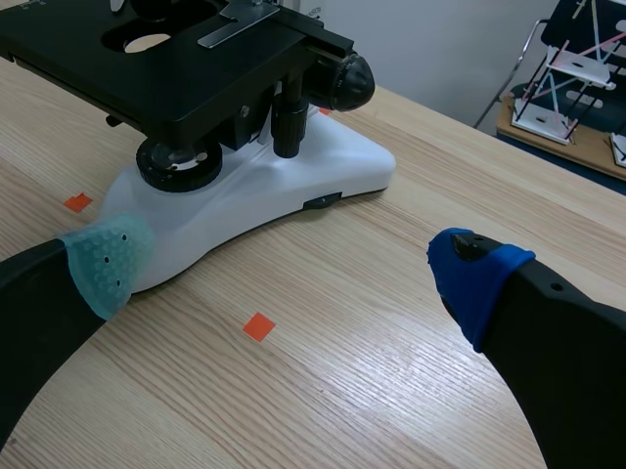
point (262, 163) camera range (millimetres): 329
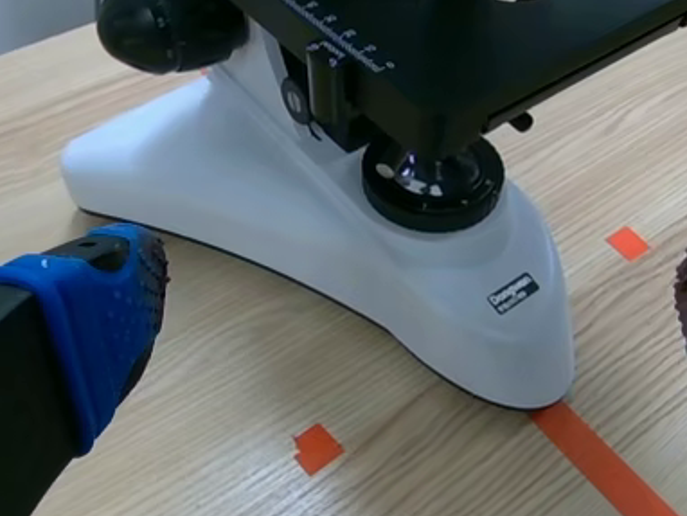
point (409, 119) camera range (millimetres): 200
